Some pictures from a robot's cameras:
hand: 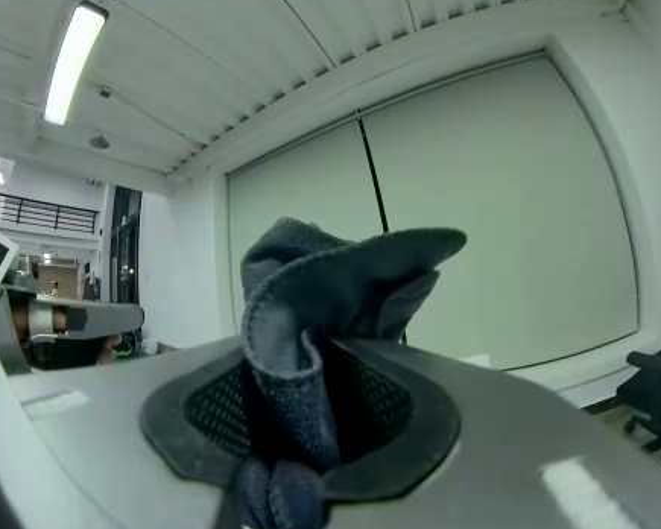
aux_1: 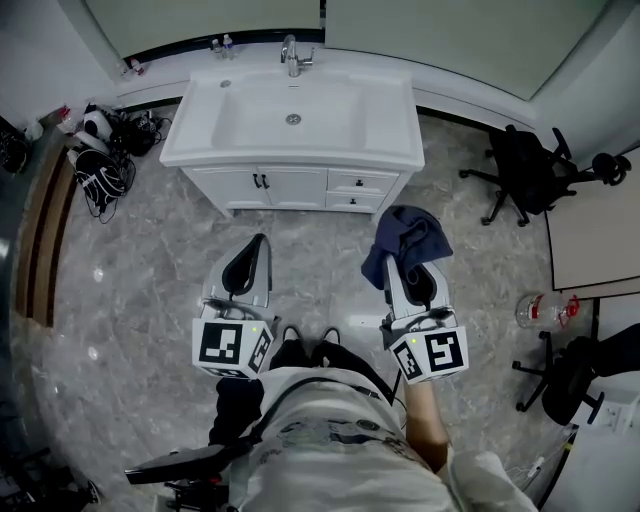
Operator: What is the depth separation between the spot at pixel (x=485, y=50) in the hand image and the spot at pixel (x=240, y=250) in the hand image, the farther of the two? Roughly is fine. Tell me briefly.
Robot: My estimate is 1.2 metres.
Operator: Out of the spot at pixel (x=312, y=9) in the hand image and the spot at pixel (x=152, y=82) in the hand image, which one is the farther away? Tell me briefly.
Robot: The spot at pixel (x=152, y=82) in the hand image is deeper.
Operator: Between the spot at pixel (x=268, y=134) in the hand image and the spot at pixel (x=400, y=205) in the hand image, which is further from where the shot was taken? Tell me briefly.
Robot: The spot at pixel (x=268, y=134) in the hand image is more distant.
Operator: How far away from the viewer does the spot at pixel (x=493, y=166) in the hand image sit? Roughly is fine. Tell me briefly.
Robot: It's about 1.3 metres away.
